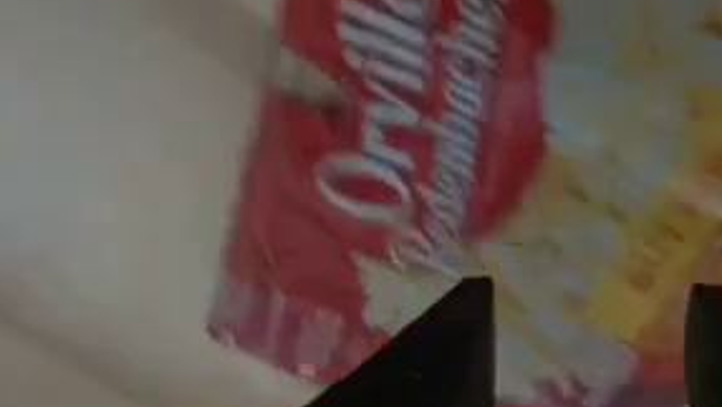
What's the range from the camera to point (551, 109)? 13.9 centimetres
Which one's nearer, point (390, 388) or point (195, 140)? Point (390, 388)
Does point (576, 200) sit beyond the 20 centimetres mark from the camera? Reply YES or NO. NO
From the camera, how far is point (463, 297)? 9.9 centimetres
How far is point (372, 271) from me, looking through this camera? 17.5 centimetres
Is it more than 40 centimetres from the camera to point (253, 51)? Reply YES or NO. NO
